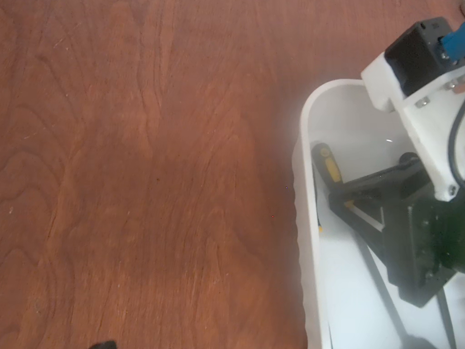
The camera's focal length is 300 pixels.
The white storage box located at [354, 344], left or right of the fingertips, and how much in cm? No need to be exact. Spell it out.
Right seven centimetres.

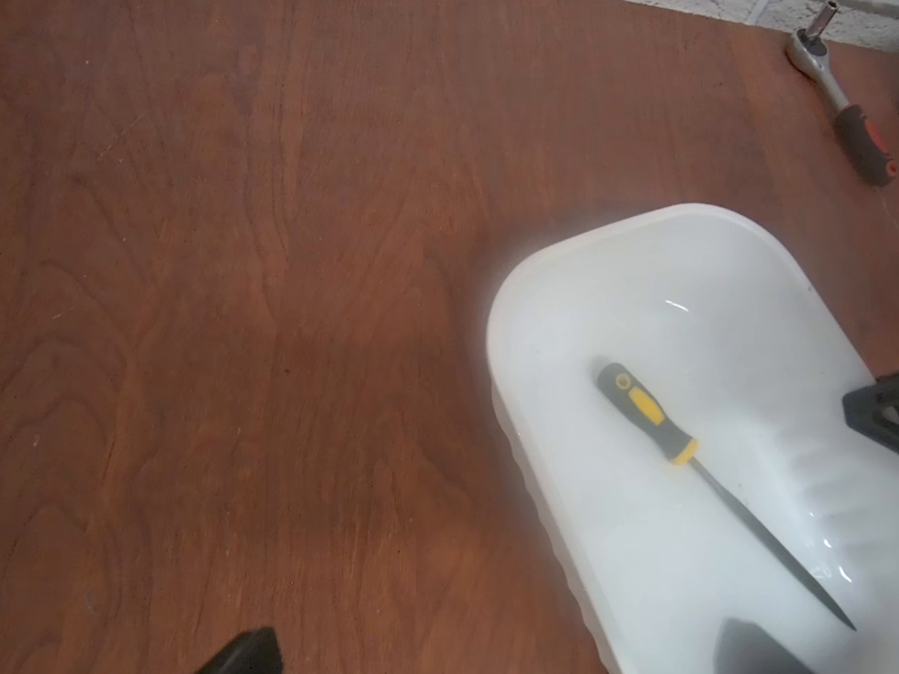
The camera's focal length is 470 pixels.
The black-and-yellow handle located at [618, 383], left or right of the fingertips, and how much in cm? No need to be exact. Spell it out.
Right six centimetres.

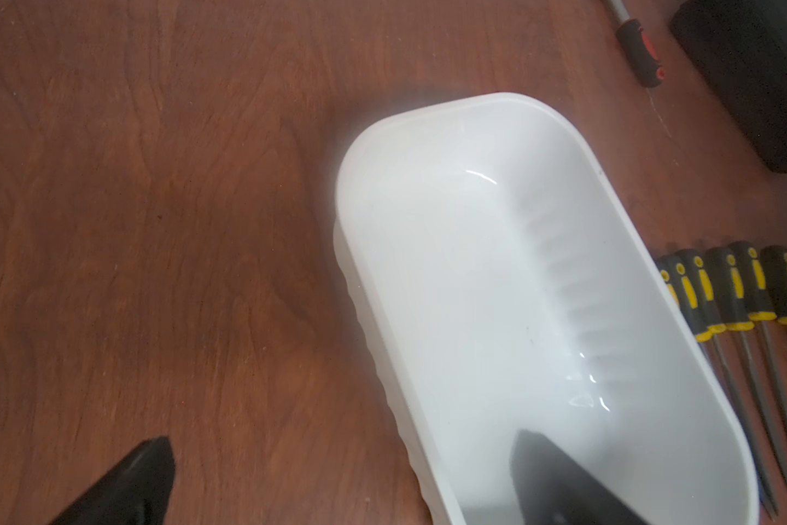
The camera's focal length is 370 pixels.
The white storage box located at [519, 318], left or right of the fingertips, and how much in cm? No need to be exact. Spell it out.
Right eleven centimetres.

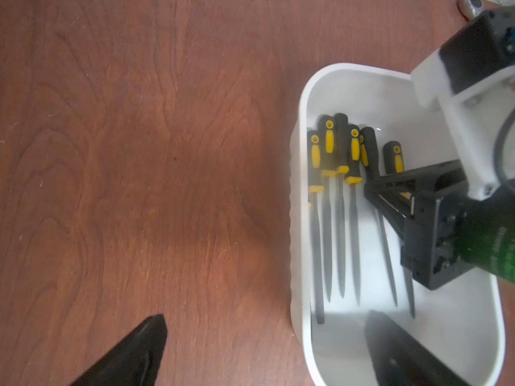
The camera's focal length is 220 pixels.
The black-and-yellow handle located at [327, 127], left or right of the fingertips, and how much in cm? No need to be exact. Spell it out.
Right six centimetres.

